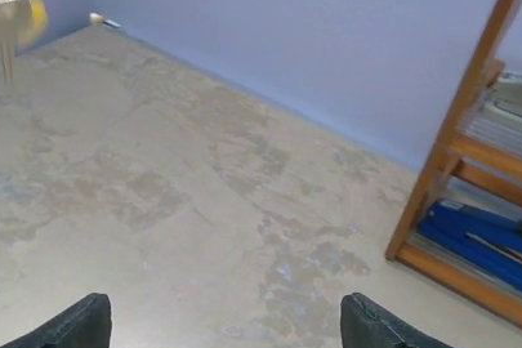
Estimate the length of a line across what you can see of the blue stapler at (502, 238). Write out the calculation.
True size ≈ 5.6 cm
Endpoints: (486, 271), (511, 220)
Size in the image = sqrt((511 - 486)^2 + (271 - 220)^2) = 57 px
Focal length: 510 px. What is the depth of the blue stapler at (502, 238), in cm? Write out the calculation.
Depth = focal length * true size / size in the image = 510 * 5.6 / 57 = 50.1 cm
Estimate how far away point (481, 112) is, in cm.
44.1
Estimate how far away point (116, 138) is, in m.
0.638
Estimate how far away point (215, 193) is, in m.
0.582
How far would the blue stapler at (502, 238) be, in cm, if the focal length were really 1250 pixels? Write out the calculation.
Depth = focal length * true size / size in the image = 1250 * 5.6 / 57 = 122.8 cm
